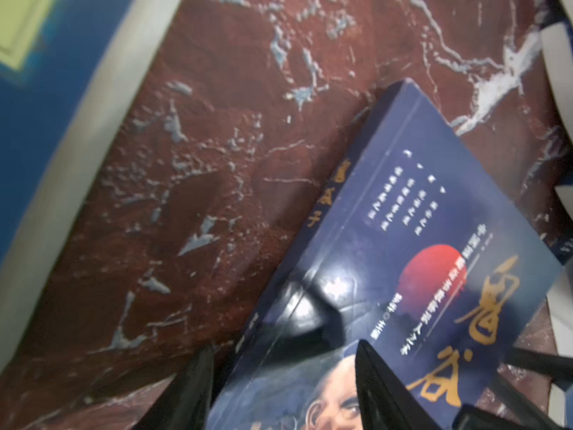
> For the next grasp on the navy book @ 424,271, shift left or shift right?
right
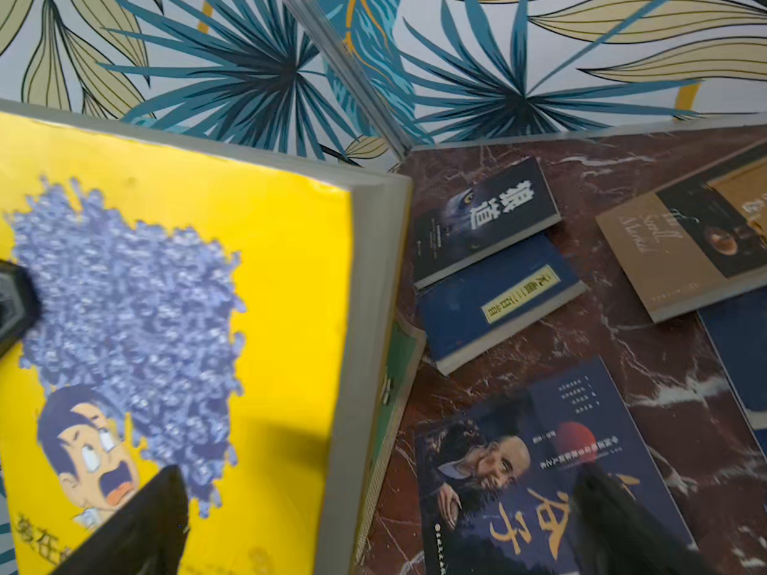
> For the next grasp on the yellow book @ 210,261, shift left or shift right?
left
